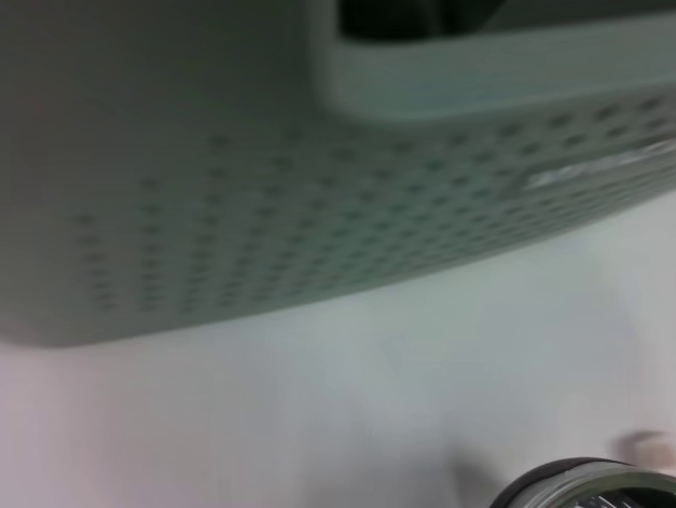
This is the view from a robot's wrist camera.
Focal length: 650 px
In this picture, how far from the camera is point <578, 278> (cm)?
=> 26.8
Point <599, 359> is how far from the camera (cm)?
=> 26.0
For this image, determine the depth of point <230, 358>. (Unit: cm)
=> 22.6
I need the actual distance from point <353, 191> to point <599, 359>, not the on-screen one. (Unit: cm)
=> 17.9
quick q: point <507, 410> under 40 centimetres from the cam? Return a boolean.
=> true
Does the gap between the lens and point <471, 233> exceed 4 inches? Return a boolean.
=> true
